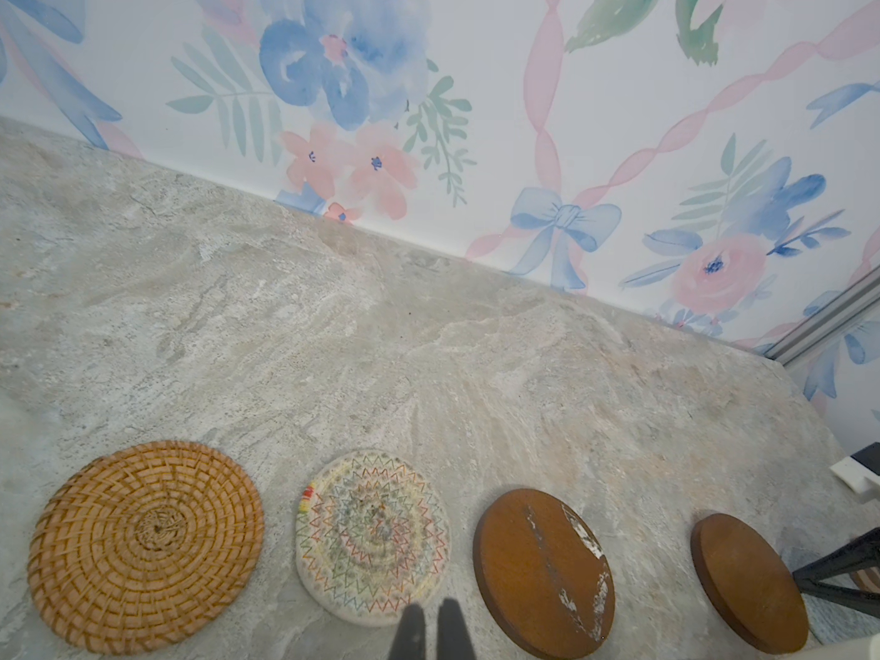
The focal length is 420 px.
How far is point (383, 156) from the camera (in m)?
0.45
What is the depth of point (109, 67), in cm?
37.5
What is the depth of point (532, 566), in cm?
29.4
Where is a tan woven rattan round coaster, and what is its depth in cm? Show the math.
Pixel: (148, 538)
Edge pixels: (114, 453), (177, 641)
Size in the image = sqrt((177 - 114)^2 + (641 - 453)^2) = 198 px
Actual size ≈ 10.5 cm
Depth = focal length * actual size / size in the image = 420 * 10.5 / 198 = 22.3 cm
